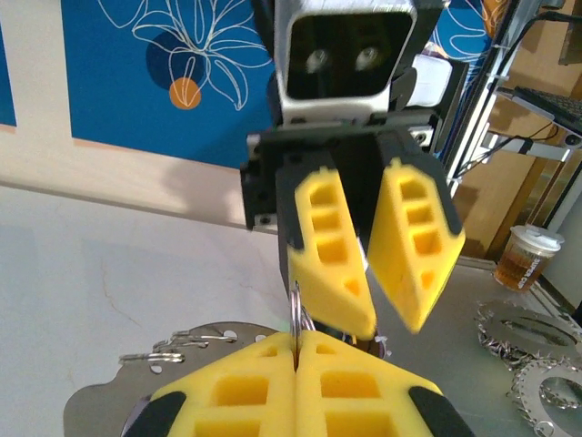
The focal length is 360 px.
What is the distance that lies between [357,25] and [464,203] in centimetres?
99.9

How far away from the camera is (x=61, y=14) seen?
639 mm

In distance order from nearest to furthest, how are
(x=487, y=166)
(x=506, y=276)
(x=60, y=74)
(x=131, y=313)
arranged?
(x=131, y=313), (x=60, y=74), (x=506, y=276), (x=487, y=166)

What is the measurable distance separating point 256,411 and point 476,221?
1.106 meters

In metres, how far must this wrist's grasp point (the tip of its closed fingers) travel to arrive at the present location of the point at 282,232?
0.056

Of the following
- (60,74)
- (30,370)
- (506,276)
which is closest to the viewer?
(30,370)

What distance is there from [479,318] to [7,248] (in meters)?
0.829

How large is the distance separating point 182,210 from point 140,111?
0.738 ft

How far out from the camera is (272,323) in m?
0.557

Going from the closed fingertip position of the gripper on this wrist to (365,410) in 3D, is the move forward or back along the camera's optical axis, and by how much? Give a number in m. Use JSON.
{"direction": "back", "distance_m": 0.035}

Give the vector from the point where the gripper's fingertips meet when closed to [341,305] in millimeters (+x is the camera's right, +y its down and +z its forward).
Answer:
(16, -4, 31)

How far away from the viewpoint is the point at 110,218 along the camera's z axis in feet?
2.388

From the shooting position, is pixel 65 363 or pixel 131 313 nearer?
pixel 65 363

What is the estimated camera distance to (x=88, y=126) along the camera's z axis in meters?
0.727

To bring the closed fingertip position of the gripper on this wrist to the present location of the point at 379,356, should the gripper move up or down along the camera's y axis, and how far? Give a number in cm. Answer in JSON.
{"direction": "down", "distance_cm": 17.3}

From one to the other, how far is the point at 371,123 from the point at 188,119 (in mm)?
617

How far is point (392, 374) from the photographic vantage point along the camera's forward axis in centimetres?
6.9

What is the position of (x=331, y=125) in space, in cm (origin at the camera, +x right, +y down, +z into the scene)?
(1.9, -4.3, 16.7)

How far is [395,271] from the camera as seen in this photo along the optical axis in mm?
144

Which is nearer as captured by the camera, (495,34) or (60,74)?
(495,34)

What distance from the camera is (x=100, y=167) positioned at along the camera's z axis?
0.766 metres

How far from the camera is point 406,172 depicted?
0.146m

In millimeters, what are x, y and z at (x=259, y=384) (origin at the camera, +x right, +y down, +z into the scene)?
(-6, 34, 72)

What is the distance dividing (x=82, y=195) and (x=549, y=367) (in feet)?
3.079

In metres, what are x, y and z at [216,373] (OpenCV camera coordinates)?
(-0.015, 0.031, 0.071)

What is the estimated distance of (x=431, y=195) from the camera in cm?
14.1

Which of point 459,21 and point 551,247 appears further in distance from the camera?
point 551,247
